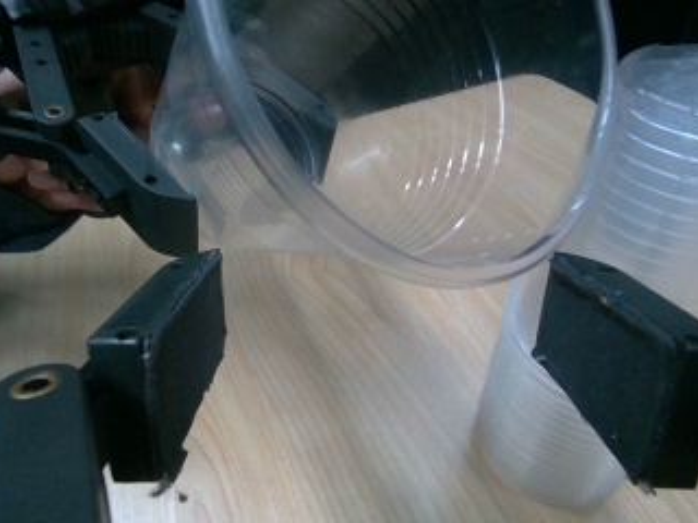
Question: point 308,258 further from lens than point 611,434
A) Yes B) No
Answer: A

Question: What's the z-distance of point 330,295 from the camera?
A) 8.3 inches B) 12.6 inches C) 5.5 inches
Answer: B

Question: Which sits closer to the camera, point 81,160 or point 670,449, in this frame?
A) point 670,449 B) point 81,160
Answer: A

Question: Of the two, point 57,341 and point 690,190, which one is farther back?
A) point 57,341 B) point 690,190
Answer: A

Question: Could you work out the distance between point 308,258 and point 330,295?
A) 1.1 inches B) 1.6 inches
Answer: B

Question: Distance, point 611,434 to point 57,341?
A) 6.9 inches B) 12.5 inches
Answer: B

